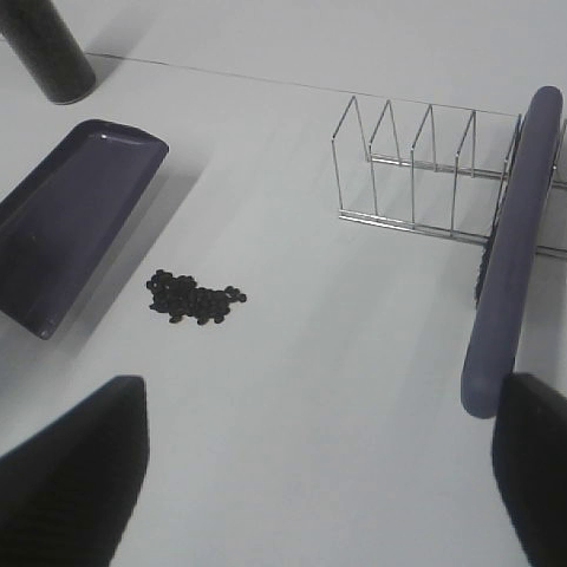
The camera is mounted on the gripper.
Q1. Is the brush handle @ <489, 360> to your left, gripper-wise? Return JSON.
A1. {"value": false}

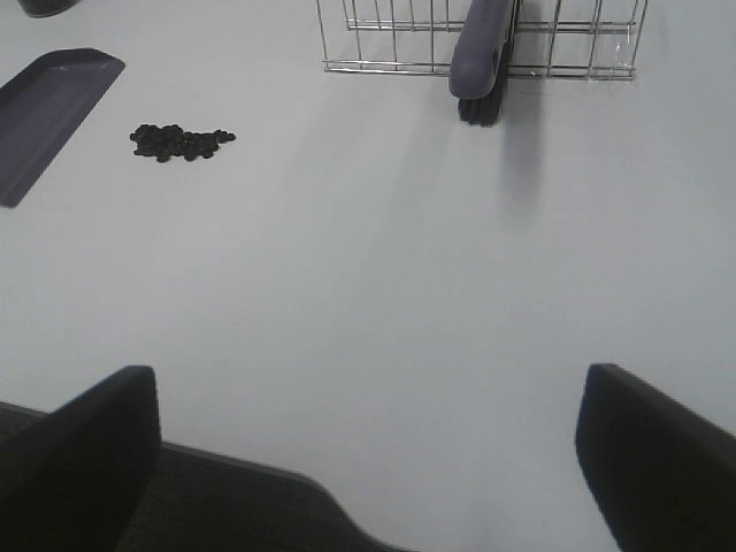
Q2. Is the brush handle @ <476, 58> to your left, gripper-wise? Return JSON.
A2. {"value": false}

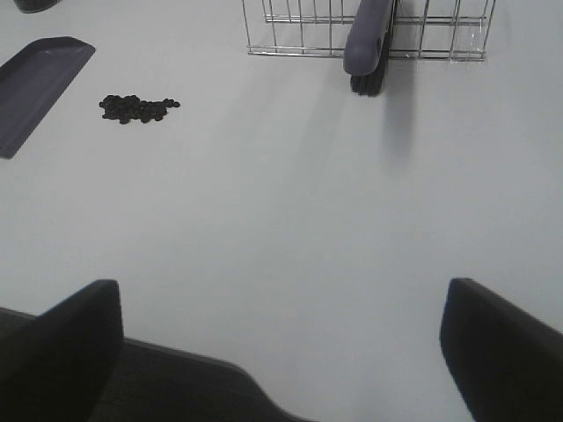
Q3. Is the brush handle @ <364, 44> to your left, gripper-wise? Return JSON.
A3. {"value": false}

